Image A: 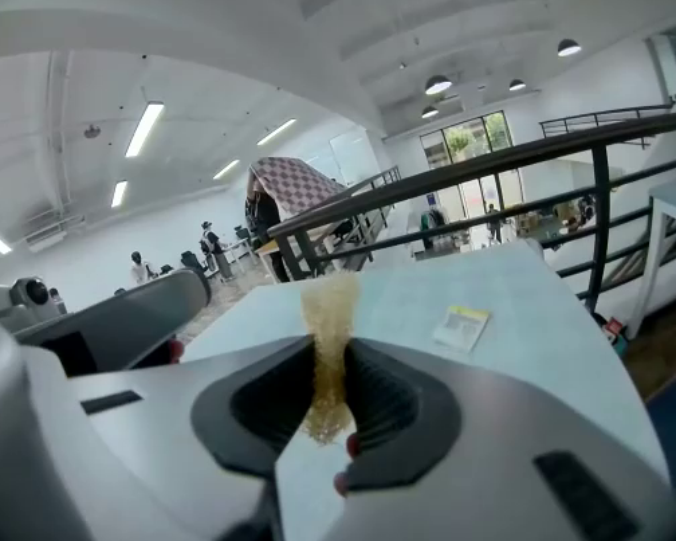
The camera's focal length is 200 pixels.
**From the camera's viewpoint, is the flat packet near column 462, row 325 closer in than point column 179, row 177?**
Yes.

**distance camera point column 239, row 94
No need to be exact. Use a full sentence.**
In camera coordinates, point column 239, row 94 has a depth of 284 cm.

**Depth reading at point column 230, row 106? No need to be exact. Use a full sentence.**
The camera's distance to point column 230, row 106 comes out to 306 cm.

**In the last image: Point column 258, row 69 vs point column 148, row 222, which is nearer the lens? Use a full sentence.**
Weighing point column 258, row 69 against point column 148, row 222 for camera distance, the nearer is point column 258, row 69.

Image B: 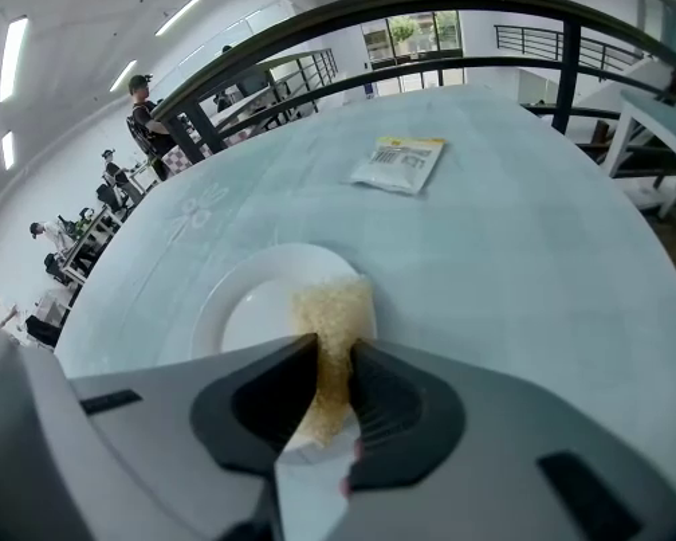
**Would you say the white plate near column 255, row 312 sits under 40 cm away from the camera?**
Yes.

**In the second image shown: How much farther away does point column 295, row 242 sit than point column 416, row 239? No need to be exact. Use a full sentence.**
The depth of point column 295, row 242 minus the depth of point column 416, row 239 comes out to 4 cm.

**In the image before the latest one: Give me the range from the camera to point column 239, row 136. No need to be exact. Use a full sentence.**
The range from the camera to point column 239, row 136 is 451 cm.

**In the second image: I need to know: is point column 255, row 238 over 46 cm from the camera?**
No.

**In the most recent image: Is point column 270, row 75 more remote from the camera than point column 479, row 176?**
Yes.

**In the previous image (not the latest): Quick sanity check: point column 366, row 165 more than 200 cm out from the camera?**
Yes.

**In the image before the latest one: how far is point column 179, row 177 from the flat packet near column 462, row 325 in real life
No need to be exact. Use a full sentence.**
Measured in 3D, the distance from the flat packet near column 462, row 325 to point column 179, row 177 is 684 cm.

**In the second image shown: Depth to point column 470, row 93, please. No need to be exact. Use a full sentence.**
Point column 470, row 93 is at a depth of 28 cm.

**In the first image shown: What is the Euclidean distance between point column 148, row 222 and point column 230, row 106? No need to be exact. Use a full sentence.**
The real-world distance between point column 148, row 222 and point column 230, row 106 is approximately 379 cm.

